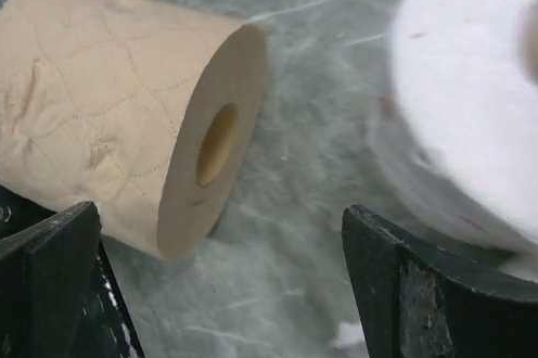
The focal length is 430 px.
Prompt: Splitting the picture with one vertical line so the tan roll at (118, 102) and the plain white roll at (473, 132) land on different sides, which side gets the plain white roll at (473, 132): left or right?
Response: Right

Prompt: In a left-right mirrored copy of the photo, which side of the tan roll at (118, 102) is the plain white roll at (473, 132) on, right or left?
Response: Left

